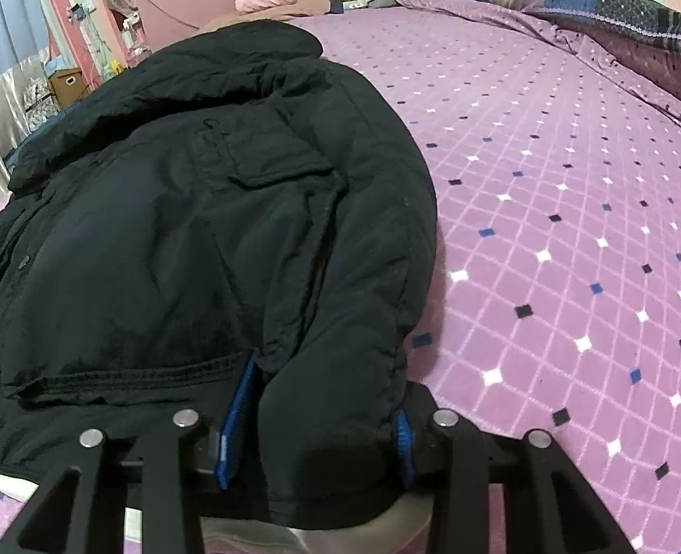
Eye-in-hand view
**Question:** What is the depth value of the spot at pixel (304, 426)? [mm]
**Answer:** 74 millimetres.

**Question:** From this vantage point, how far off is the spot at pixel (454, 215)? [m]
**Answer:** That's 0.185 metres.

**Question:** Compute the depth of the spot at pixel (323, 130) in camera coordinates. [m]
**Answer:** Somewhere near 0.159 metres.

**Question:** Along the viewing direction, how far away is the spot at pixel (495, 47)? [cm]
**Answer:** Depth: 46.1 centimetres.

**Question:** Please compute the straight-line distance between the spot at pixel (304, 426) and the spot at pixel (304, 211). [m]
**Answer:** approx 0.075 metres

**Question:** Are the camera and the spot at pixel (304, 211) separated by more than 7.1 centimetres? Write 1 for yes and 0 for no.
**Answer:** 1

